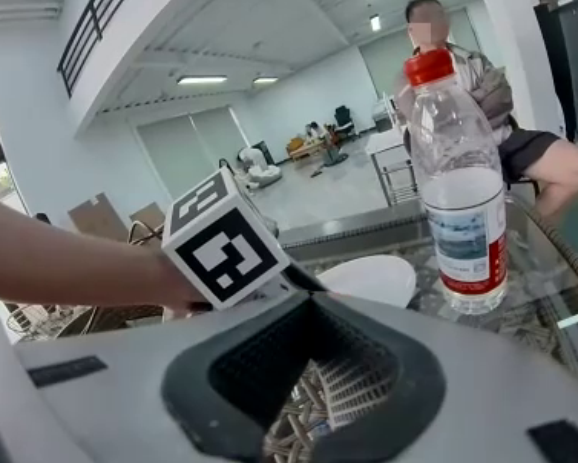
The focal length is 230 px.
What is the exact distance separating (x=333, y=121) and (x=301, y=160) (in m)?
1.206

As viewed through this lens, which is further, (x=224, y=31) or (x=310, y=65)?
(x=310, y=65)

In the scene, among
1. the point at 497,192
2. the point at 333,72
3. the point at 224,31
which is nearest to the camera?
the point at 497,192

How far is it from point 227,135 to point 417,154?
6256mm

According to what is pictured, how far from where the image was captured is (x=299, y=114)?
198.43 inches

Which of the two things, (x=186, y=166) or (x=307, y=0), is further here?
(x=186, y=166)

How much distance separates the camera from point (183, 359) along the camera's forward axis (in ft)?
0.207

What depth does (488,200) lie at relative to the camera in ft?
0.365

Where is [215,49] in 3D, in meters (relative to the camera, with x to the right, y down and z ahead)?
(-1.227, -2.713, 2.806)

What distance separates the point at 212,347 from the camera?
6.9 cm

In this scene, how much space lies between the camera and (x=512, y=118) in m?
0.611

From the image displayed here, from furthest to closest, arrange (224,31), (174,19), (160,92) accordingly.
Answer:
(160,92) > (224,31) > (174,19)

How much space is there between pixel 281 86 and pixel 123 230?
178.07 inches

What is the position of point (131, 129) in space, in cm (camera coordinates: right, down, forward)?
(-297.4, -171.6, 359.7)

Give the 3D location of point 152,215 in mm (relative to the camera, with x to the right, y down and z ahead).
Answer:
(-2389, -200, 3831)

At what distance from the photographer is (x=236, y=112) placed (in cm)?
529.4

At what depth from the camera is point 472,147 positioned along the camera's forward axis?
0.103 metres

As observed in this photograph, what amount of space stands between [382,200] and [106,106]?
175.13 inches

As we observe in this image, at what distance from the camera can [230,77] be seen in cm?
421.5

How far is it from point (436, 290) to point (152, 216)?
14.480 ft

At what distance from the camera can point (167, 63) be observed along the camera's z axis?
2367 millimetres

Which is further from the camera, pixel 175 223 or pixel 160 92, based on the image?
pixel 160 92

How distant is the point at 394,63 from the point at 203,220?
567.6 cm
